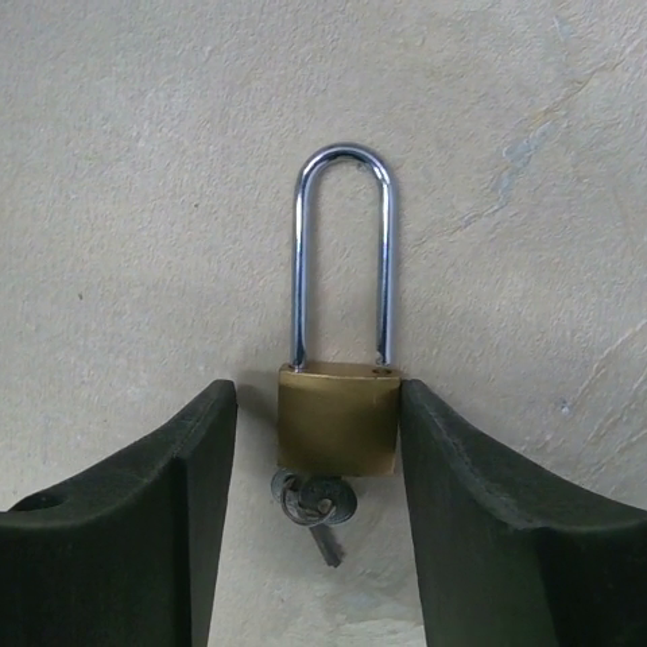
The actual length of the small brass padlock @ (339,398) is close to 8 centimetres.
The small brass padlock @ (339,398) and the shackle @ (343,151) are 6 centimetres apart.
The camera is separated from the small brass padlock @ (339,398) by 14 centimetres.
The shackle @ (343,151) has a depth from the camera of 14 centimetres.
